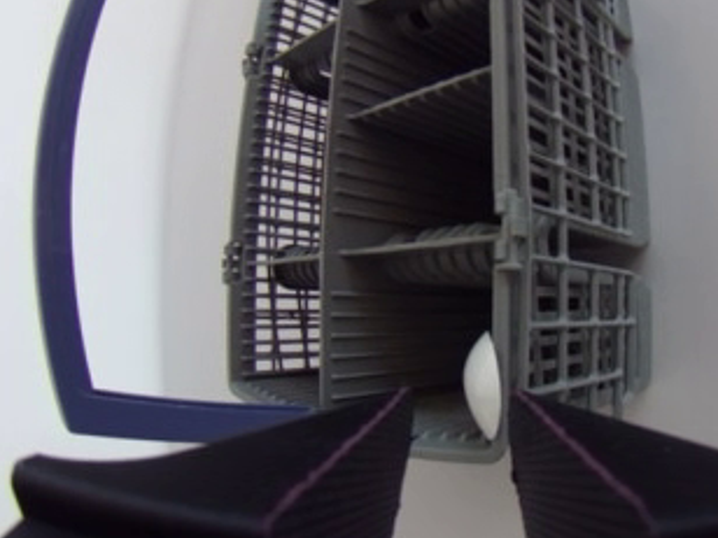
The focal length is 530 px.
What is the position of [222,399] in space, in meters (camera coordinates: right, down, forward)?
(-0.140, 0.129, 0.510)

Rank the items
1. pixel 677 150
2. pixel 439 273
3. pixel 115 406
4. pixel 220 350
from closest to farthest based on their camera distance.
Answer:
pixel 115 406, pixel 439 273, pixel 677 150, pixel 220 350

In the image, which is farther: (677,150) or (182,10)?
(182,10)

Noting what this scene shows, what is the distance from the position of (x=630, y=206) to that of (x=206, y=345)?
0.459 meters

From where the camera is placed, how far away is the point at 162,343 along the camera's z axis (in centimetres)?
66.2

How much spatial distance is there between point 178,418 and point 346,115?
11.8 cm

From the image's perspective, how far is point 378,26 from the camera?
198 mm

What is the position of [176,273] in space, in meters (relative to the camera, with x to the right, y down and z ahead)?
(-0.228, 0.006, 0.630)

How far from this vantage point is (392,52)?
0.201 m

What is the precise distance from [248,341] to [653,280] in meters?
0.181

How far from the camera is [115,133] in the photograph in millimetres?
664

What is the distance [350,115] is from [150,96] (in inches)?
24.80

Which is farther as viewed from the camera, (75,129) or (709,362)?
(709,362)

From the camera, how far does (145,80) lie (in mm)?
699

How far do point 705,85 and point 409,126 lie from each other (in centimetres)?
13.3

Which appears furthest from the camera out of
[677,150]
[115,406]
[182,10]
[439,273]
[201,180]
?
[182,10]

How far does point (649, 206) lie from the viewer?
0.204 m

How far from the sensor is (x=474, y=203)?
227 millimetres

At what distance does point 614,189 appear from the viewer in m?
0.165

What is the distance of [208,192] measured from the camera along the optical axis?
56.8 cm

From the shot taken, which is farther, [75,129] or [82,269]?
[82,269]

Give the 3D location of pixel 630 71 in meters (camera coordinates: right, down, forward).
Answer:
(0.120, -0.091, 0.205)

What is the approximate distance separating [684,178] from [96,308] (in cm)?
64.9
